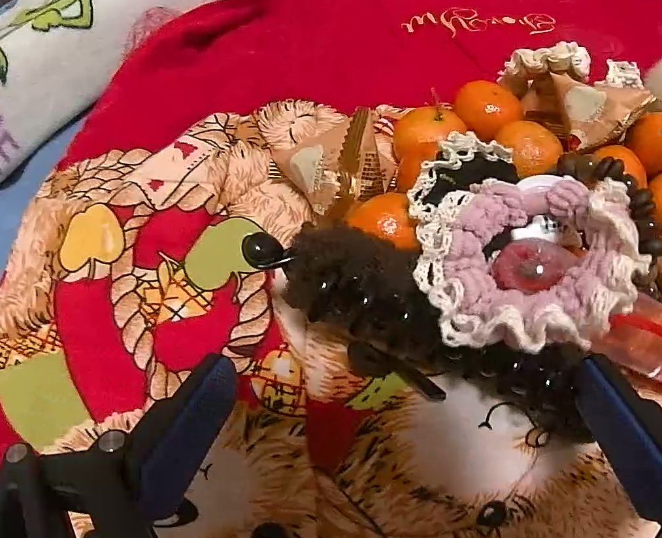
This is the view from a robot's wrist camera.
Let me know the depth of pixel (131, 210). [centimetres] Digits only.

15.5

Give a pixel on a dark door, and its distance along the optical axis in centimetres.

dark door not found

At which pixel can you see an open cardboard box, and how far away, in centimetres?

not in the image

